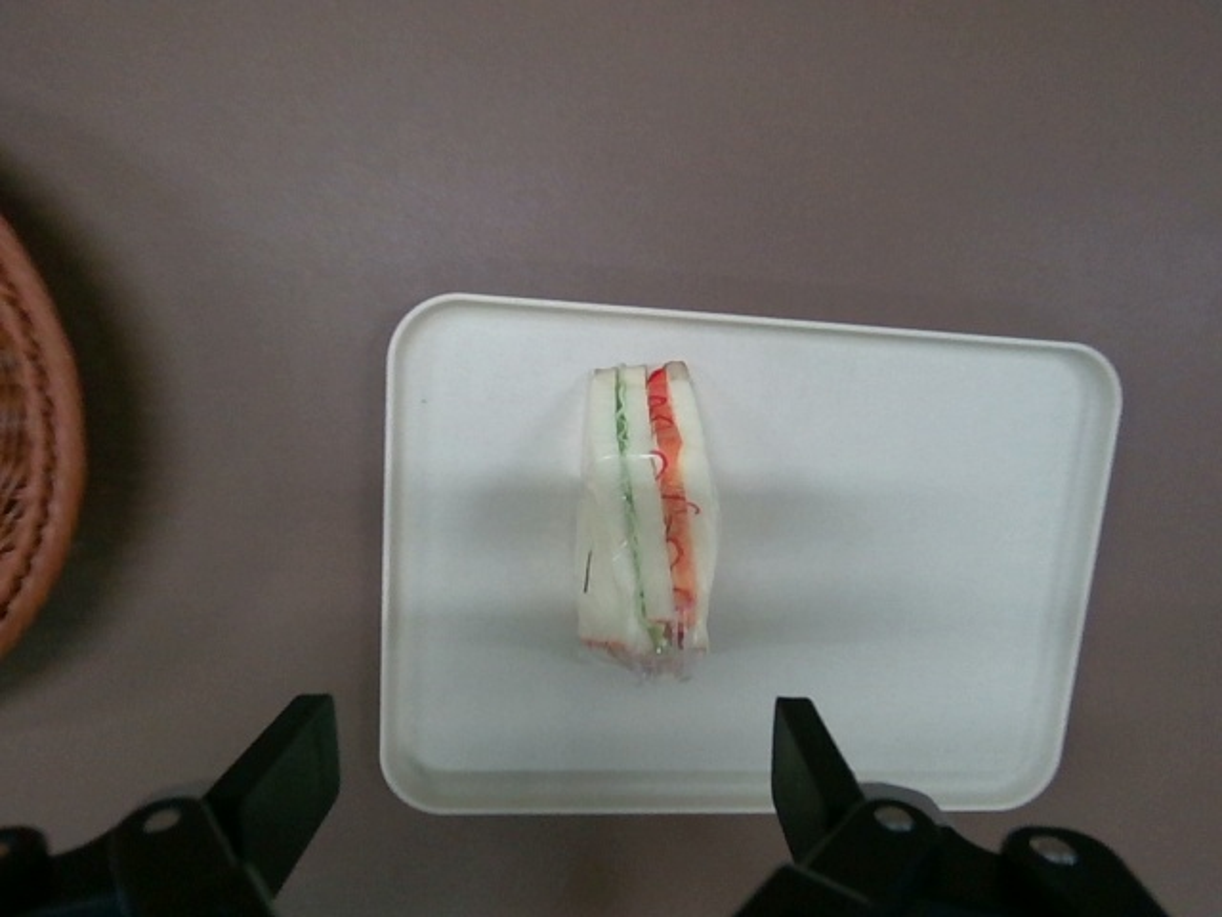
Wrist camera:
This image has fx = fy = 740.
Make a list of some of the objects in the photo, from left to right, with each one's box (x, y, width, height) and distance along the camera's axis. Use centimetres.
brown wicker basket: [0, 218, 84, 439]; 28.8 cm
white rectangular tray: [382, 294, 739, 518]; 39.7 cm
wrapped sandwich: [577, 361, 141, 315]; 31.8 cm

